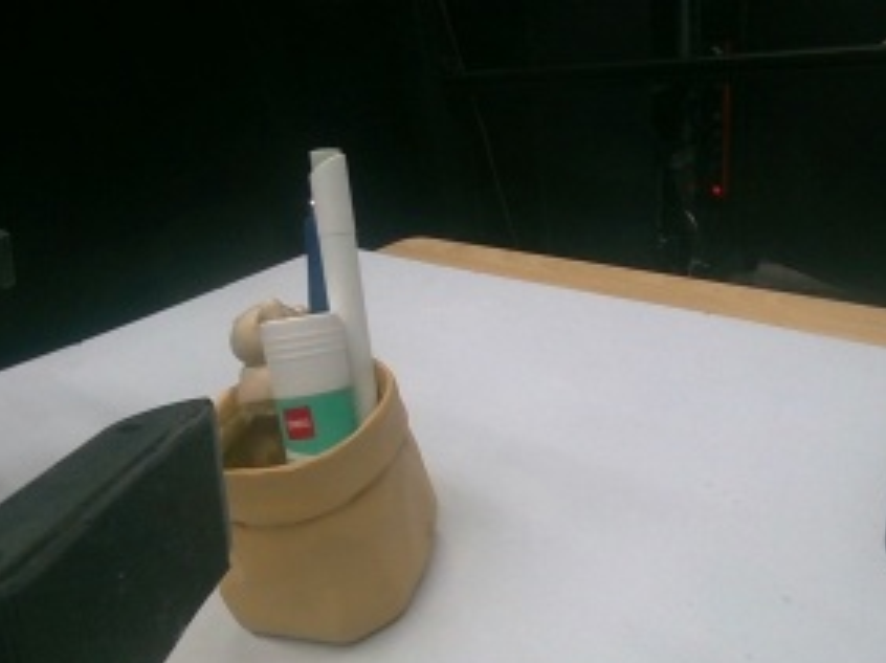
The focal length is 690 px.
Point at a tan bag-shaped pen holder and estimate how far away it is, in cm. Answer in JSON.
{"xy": [334, 513], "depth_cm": 20.7}
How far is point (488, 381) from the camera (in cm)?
38.9
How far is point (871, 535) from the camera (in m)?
0.246
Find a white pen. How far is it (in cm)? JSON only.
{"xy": [328, 180], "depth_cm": 22.8}
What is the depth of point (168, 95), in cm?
104.2
